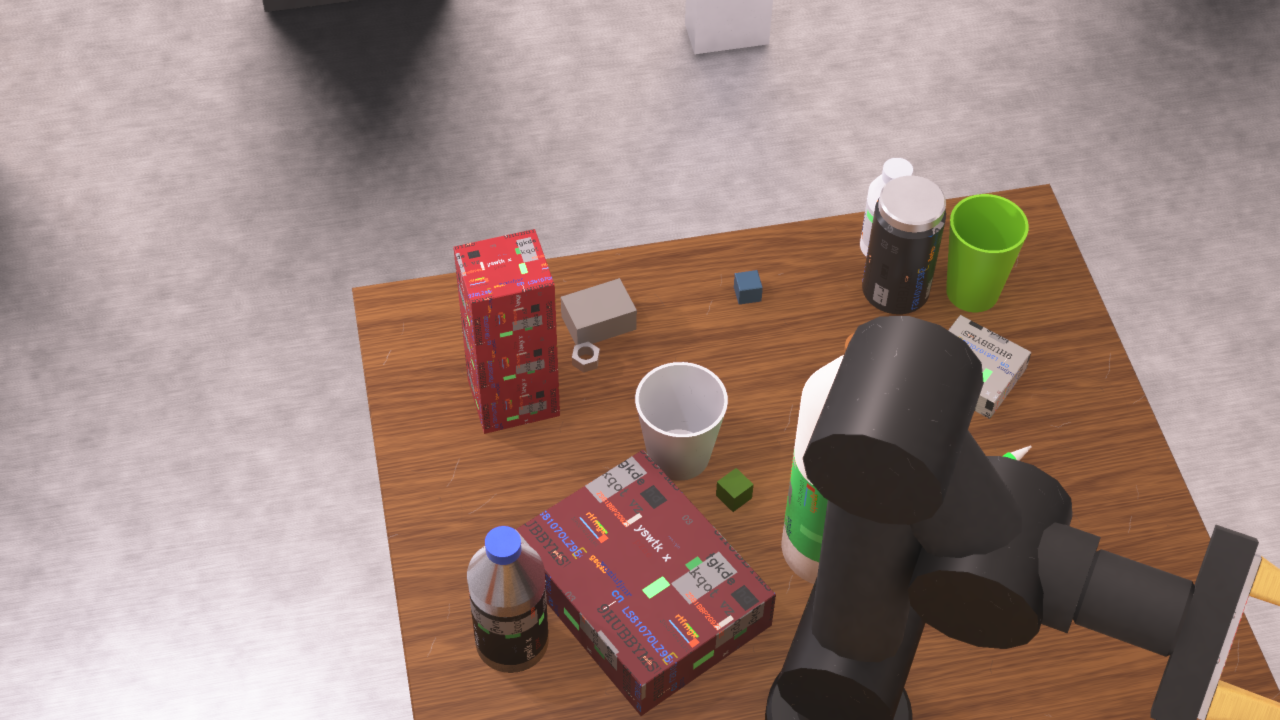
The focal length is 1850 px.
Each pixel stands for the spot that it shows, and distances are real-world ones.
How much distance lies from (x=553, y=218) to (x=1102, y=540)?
1.562 metres

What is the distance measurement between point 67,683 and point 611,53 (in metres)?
1.484

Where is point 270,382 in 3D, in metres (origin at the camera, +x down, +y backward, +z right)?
(0.036, -2.922, -0.585)

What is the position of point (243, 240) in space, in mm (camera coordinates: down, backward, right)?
(-201, -3098, -665)

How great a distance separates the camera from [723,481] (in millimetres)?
1752

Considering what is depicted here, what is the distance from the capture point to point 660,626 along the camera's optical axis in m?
1.620

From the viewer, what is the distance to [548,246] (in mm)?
3097

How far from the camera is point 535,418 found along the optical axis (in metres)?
1.815

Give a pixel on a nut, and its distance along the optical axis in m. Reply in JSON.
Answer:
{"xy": [585, 350], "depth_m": 1.866}

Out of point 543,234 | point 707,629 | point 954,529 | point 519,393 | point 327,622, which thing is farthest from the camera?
point 543,234

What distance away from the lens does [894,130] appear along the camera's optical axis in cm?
326.7

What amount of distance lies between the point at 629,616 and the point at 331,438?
4.344 ft

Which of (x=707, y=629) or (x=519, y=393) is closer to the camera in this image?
(x=707, y=629)

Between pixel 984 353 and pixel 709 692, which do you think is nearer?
pixel 709 692

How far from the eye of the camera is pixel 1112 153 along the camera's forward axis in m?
3.239

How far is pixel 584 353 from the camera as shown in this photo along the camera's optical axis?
1.870 metres

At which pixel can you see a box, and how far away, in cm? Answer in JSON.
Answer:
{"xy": [646, 581], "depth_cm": 164.7}

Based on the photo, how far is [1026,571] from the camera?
4.263ft

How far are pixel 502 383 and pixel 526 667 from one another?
27.4cm
